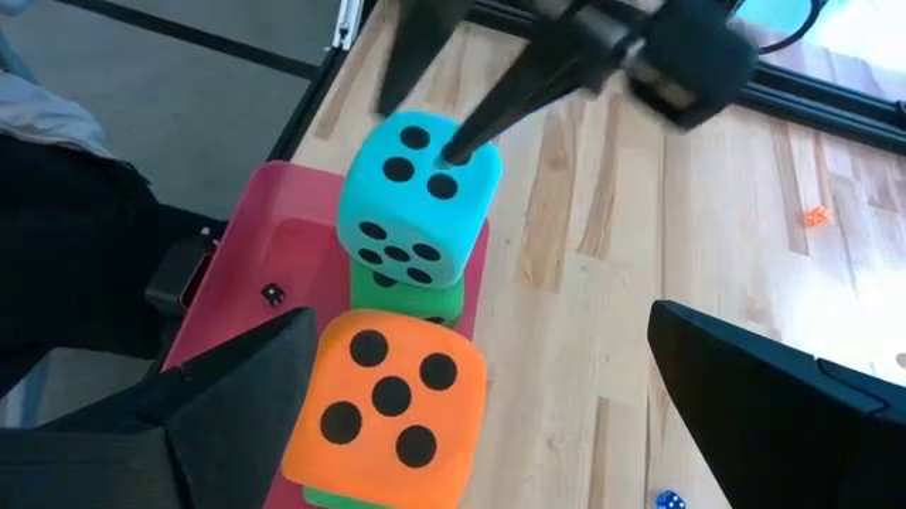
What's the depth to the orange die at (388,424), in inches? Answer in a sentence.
The camera is separated from the orange die at (388,424) by 7.6 in.
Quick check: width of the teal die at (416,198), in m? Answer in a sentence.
The real-world width of the teal die at (416,198) is close to 0.076 m.
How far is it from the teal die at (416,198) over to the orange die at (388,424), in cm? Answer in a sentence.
The estimated distance from the orange die at (388,424) to the teal die at (416,198) is 11.4 cm.
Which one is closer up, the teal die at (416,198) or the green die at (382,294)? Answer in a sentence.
Of the teal die at (416,198) and the green die at (382,294), the shallower in depth is the teal die.
